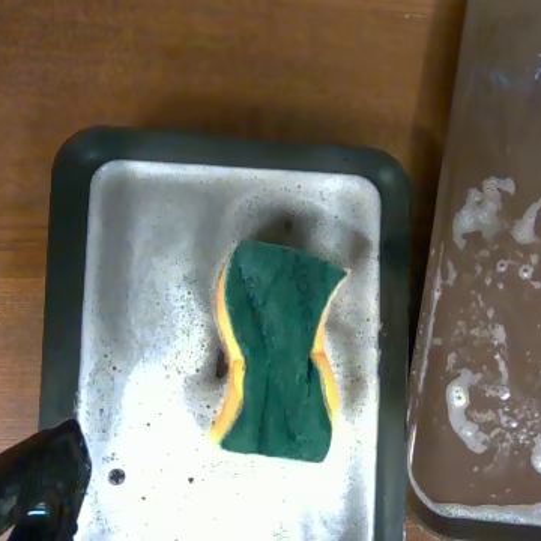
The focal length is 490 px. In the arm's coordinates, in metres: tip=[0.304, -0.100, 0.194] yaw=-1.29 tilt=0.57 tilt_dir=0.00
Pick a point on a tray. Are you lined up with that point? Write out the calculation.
Tray: pixel (161, 196)
Where the gripper would land: (274, 359)
Gap right in the image ≈ -0.067 m
Gap up in the image ≈ 0.093 m
Image right, in the arm's axes = (cos(yaw), sin(yaw)) = (cos(-1.29), sin(-1.29)) = (0.277, -0.961)
Image up, in the arm's axes = (-sin(yaw), cos(yaw)) = (0.961, 0.277)
Move = gap right × image right + gap up × image up = -0.067 × (0.277, -0.961) + 0.093 × (0.961, 0.277) = (0.071, 0.090) m
New position = tip + move = (0.304, -0.100) + (0.071, 0.090) = (0.375, -0.010) m
Length of the move = √(0.071² + 0.090²) = 0.115 m
Lined up (within 0.02 m)? 0.115 ≥ 0.02, so no
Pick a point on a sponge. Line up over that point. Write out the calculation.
Sponge: pixel (278, 284)
Where the gripper would land: (274, 359)
Gap right in the image ≈ 0.002 m
Gap up in the image ≈ 0.040 m
Image right, in the arm's axes = (cos(yaw), sin(yaw)) = (cos(-1.29), sin(-1.29)) = (0.277, -0.961)
Image up, in the arm's axes = (-sin(yaw), cos(yaw)) = (0.961, 0.277)
Move = gap right × image right + gap up × image up = 0.002 × (0.277, -0.961) + 0.040 × (0.961, 0.277) = (0.039, 0.009) m
New position = tip + move = (0.304, -0.100) + (0.039, 0.009) = (0.343, -0.091) m
Length of the move = √(0.039² + 0.009²) = 0.040 m
Already lined up (within 0.02 m)? 0.040 ≥ 0.02, so no
